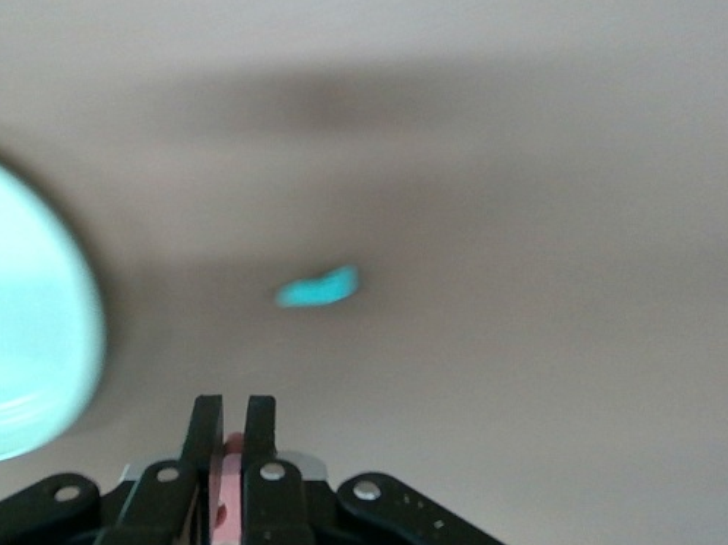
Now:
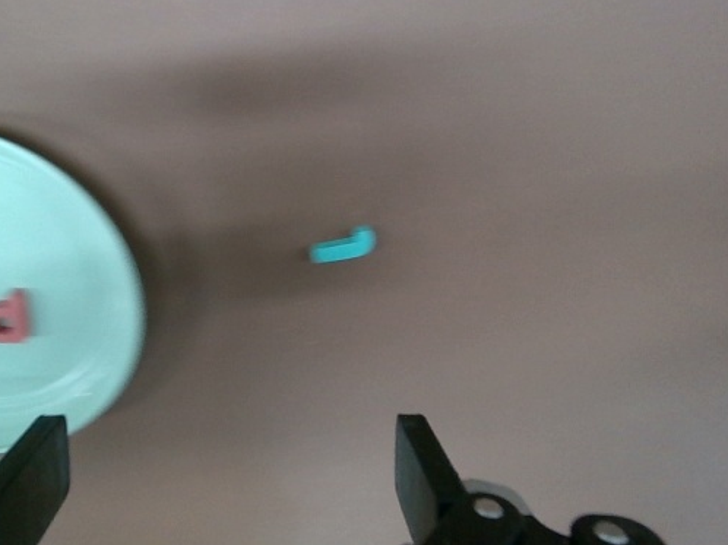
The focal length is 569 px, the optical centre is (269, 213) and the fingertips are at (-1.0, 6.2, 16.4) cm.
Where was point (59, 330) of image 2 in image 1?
[15, 351]
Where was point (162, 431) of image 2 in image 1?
[119, 463]
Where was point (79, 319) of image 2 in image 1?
[34, 343]
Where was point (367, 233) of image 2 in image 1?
[348, 275]
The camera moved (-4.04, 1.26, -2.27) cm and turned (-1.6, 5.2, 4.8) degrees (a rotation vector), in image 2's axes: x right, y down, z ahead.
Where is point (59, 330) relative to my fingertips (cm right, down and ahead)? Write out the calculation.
In image 1: (15, 351)
Lens distortion: small
With the camera's turn undone = (15, 351) rotated by (1.6, -5.2, -4.8) degrees = (-35, 364)
Parallax in x = -35 - 59 = -94 px
Pixels from centre = -35 - 269 = -304 px
Depth = (focal length * move right - pixels from centre * move ahead) / parallax = (569 * (-4.04) - (-304) * (-2.27)) / (-94) = (-2298.76 - 690.08) / (-94) = -2988.84 / (-94) = 31.8 cm
Right of the camera = (x - centre x) * depth / focal length = (59 - 269) * 31.8 / 569 = -11.7 cm
Down from the camera = (y - centre y) * depth / focal length = (330 - 213) * 31.8 / 569 = 6.5 cm
Offset = (right, down, depth) - fingertips = (-11.7, 6.5, 31.8) - (-1.0, 6.2, 16.4) = (-10.7, 0.3, 15.4) cm
Is that point where the fingertips would close? no
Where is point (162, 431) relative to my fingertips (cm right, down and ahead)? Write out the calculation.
In image 1: (119, 463)
Lens distortion: small
With the camera's turn undone = (119, 463) rotated by (1.6, -5.2, -4.8) degrees = (86, 465)
Parallax in x = 86 - 162 = -76 px
Pixels from centre = 86 - 269 = -183 px
Depth = (focal length * move right - pixels from centre * move ahead) / parallax = (569 * (-4.04) - (-183) * (-2.27)) / (-76) = (-2298.76 - 415.41) / (-76) = -2714.17 / (-76) = 35.7 cm
Right of the camera = (x - centre x) * depth / focal length = (162 - 269) * 35.7 / 569 = -6.7 cm
Down from the camera = (y - centre y) * depth / focal length = (431 - 213) * 35.7 / 569 = 13.7 cm
Offset = (right, down, depth) - fingertips = (-6.7, 13.7, 35.7) - (-1.0, 6.2, 16.4) = (-5.7, 7.5, 19.3) cm
Is that point where the fingertips would close? no
